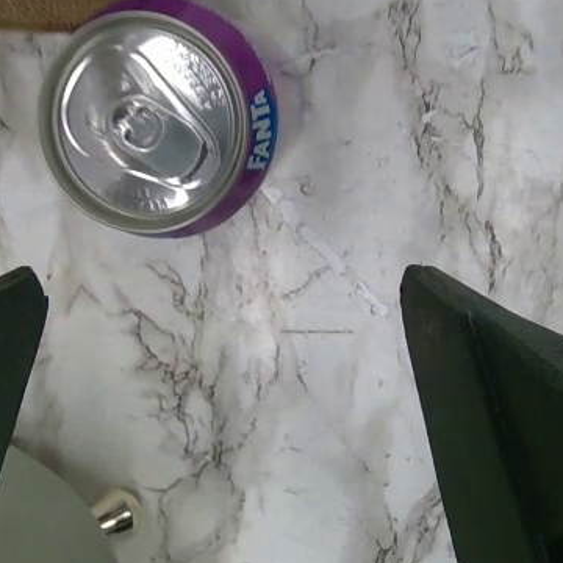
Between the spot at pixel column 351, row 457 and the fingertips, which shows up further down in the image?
The spot at pixel column 351, row 457 is further down in the image.
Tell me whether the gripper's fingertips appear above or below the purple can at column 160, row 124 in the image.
In the image, the gripper's fingertips are below the purple can at column 160, row 124.
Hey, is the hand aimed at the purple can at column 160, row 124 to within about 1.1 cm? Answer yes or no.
no
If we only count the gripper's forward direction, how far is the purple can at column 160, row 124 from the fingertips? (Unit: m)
The purple can at column 160, row 124 is 0.030 m ahead.
